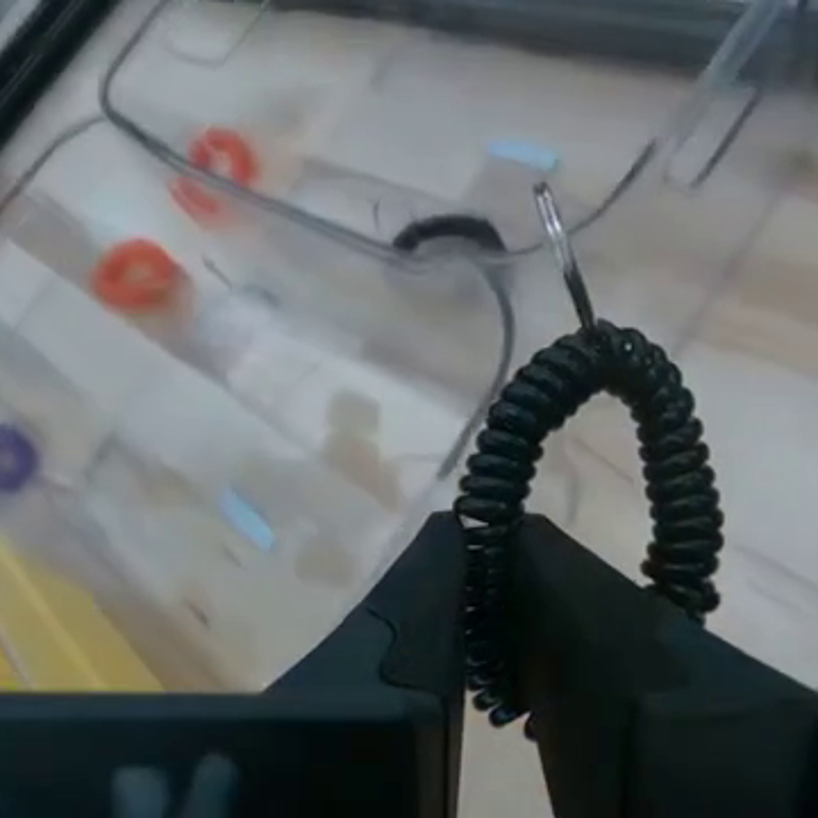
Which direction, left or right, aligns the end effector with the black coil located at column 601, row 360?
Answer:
right
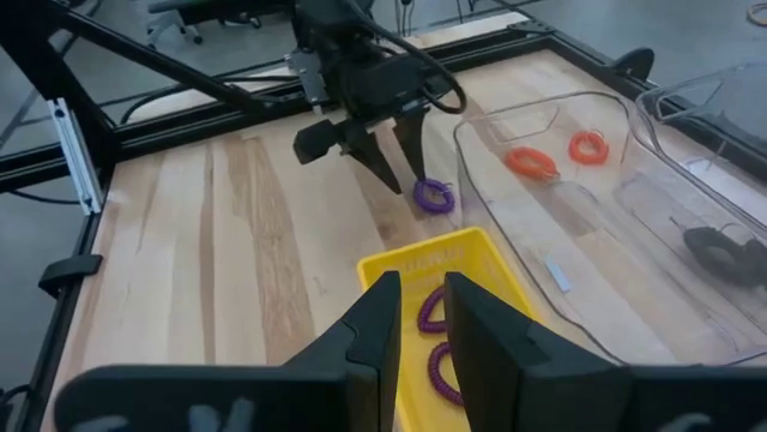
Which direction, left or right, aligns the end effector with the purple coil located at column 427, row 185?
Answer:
right
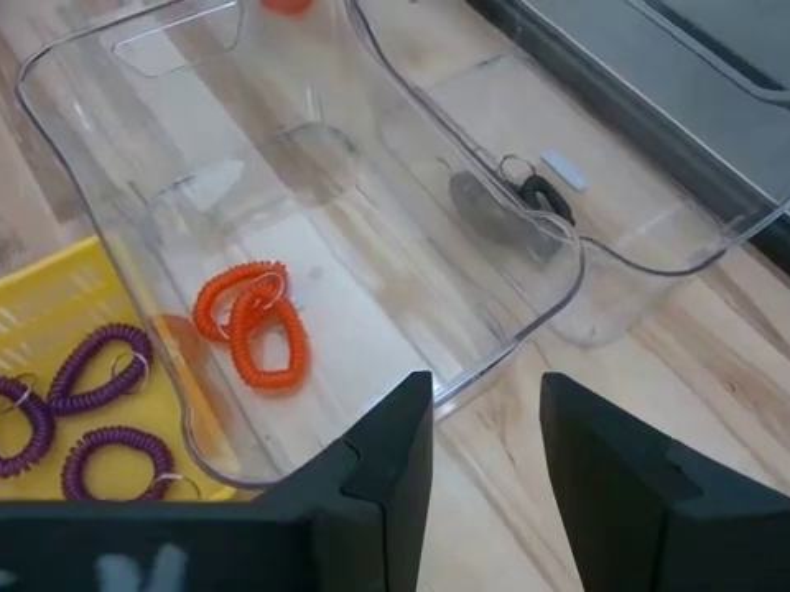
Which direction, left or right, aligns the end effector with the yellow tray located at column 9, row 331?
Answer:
left
